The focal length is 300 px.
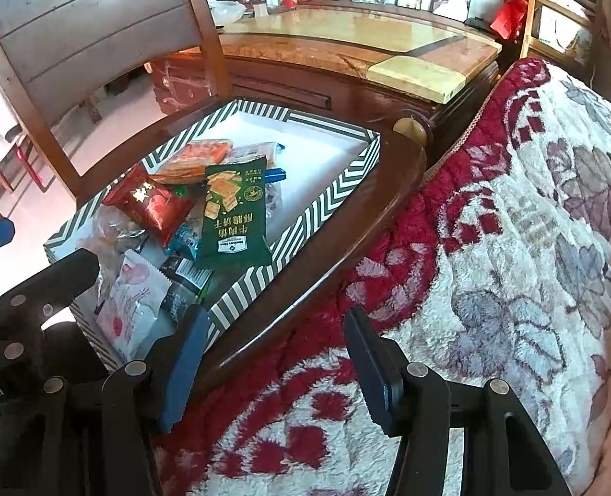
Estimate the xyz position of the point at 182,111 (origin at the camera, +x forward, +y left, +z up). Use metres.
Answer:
(0.466, 0.220, 0.252)

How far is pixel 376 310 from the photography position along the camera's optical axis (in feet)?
0.75

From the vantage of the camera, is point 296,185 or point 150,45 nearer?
point 296,185

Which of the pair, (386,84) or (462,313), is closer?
(462,313)

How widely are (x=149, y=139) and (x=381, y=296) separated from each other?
1.402 feet

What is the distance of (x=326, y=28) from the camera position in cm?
75.6

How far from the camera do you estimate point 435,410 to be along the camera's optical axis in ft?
0.20

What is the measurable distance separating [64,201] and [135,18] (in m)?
1.15

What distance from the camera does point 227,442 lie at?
0.17 meters

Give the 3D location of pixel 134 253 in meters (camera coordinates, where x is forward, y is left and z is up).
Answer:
(0.207, 0.136, -0.005)

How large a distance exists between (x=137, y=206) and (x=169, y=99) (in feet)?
4.49

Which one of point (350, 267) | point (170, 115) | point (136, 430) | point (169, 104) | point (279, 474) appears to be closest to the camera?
point (136, 430)

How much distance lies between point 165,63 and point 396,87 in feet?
3.61

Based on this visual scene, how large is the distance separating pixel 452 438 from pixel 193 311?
19.3cm

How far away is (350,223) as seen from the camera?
0.27 m

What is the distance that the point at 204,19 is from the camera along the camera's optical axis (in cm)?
36.3

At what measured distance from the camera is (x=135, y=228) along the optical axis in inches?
8.78

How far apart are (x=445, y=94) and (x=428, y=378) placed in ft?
1.69

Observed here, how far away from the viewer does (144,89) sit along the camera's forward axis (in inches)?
70.07

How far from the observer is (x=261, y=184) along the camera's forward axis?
0.717ft

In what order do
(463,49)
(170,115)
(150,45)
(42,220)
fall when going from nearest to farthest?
(150,45)
(170,115)
(463,49)
(42,220)

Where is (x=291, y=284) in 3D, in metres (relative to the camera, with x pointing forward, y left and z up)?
(0.237, 0.011, -0.029)

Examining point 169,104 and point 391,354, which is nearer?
point 391,354
